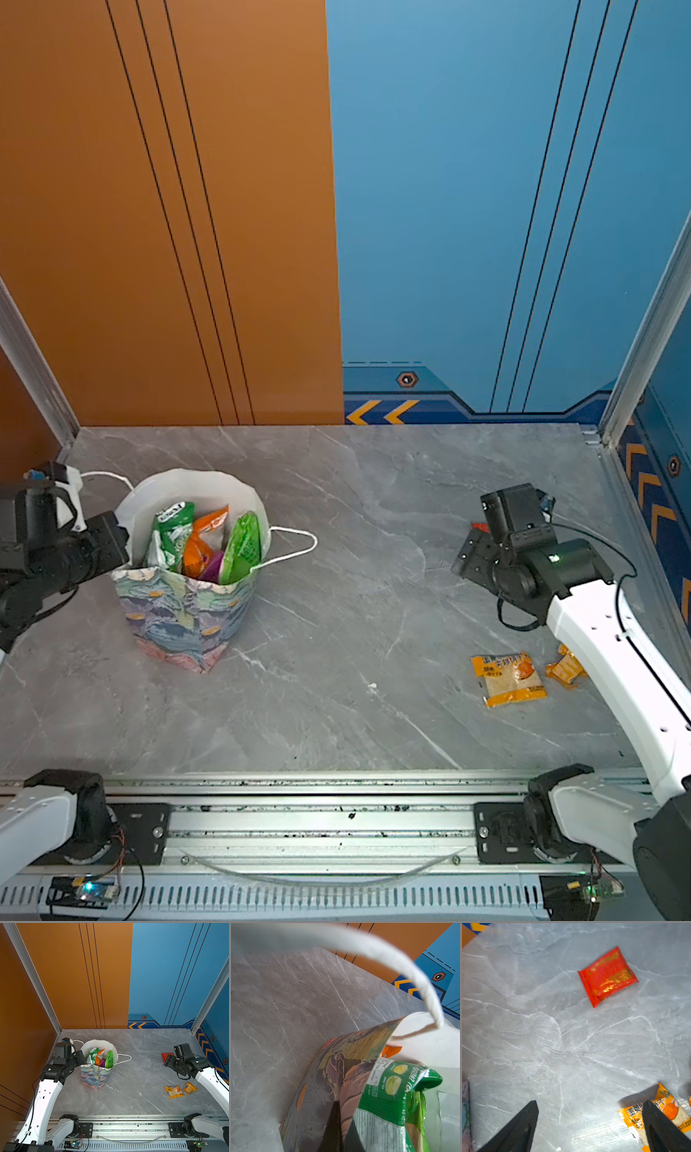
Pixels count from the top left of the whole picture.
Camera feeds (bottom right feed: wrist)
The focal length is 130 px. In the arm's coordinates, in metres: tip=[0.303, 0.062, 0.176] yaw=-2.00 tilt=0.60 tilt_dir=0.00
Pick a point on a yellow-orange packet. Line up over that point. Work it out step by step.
Yellow-orange packet: at (674, 1113)
Where the gripper would land: (613, 1069)
Gap right in the picture ≈ 0.097 m
Gap up in the picture ≈ -0.057 m
Picture right, in the arm's axes = (cos(yaw), sin(yaw)) = (cos(-2.00), sin(-2.00)) = (-0.416, -0.909)
Picture up, in the arm's axes = (-sin(yaw), cos(yaw)) = (0.909, -0.416)
Move = gap right × picture right + gap up × picture up = 0.097 × (-0.416, -0.909) + (-0.057) × (0.909, -0.416) = (-0.092, -0.064) m
Goal = tip + move = (0.303, 0.062) + (-0.092, -0.064) = (0.211, -0.002) m
Length of the move = √((-0.092)² + (-0.064)²) = 0.112 m
Lined up before moving (within 0.02 m)? 0.112 ≥ 0.02, so no
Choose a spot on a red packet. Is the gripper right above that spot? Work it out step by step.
Red packet: at (607, 976)
Where the gripper would land: (613, 1069)
Gap right in the picture ≈ -0.008 m
Gap up in the picture ≈ 0.166 m
Picture right, in the arm's axes = (cos(yaw), sin(yaw)) = (cos(-2.00), sin(-2.00)) = (-0.416, -0.909)
Picture up, in the arm's axes = (-sin(yaw), cos(yaw)) = (0.909, -0.416)
Move = gap right × picture right + gap up × picture up = -0.008 × (-0.416, -0.909) + 0.166 × (0.909, -0.416) = (0.154, -0.062) m
Goal = tip + move = (0.303, 0.062) + (0.154, -0.062) = (0.457, 0.000) m
Length of the move = √(0.154² + (-0.062)²) = 0.166 m
Lined up (within 0.02 m)? 0.166 ≥ 0.02, so no
